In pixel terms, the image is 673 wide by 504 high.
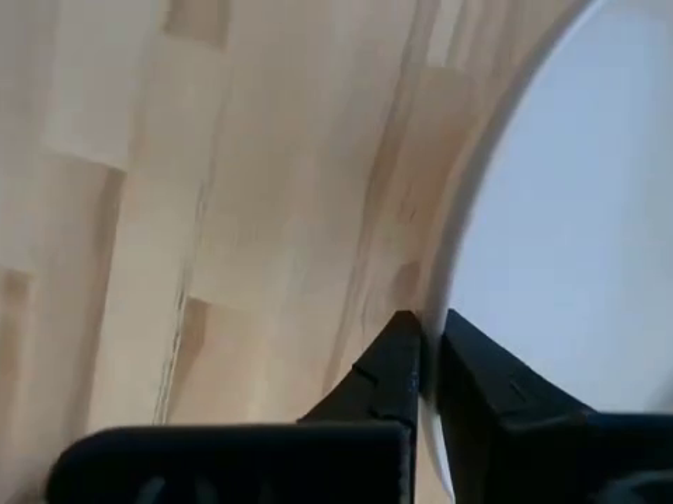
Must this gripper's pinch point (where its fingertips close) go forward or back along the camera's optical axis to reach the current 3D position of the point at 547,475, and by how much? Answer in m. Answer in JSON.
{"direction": "back", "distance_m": 0.062}

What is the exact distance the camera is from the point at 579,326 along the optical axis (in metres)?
0.14

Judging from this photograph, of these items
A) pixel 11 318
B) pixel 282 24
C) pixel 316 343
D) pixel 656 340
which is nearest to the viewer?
pixel 656 340

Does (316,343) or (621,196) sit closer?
(621,196)

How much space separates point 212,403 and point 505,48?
239 mm

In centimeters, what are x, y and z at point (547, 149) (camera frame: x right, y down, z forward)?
(5.5, -2.7, 11.3)

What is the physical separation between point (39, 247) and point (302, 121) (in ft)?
0.52

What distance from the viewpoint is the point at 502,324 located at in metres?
0.12

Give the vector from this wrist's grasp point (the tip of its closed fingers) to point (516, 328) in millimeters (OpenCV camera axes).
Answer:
(30, 3, 18)

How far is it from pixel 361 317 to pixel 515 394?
17.7 cm

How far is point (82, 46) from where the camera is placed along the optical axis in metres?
0.23

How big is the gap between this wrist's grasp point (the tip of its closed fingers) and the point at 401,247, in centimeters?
12.4

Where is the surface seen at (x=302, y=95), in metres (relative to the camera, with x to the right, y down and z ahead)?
(-0.016, -0.075, 0.223)

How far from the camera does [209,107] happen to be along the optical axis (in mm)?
231

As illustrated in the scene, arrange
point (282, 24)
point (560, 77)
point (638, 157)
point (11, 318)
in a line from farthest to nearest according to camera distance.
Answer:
point (11, 318)
point (282, 24)
point (638, 157)
point (560, 77)

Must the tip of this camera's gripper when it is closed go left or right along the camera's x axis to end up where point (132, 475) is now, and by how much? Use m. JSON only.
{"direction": "left", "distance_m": 0.038}

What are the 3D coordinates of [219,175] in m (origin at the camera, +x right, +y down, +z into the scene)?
(-0.058, -0.038, 0.237)

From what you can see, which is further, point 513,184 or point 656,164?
point 656,164

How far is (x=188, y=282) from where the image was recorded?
9.87 inches

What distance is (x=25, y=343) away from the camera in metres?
0.27

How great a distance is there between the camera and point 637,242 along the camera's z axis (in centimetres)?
14.2

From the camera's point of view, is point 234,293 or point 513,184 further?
point 234,293

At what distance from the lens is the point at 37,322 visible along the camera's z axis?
269 millimetres

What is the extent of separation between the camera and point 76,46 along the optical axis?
0.23m

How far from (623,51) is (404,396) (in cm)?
10.9

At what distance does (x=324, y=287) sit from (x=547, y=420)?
18.6cm

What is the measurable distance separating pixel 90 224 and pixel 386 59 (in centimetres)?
17.5
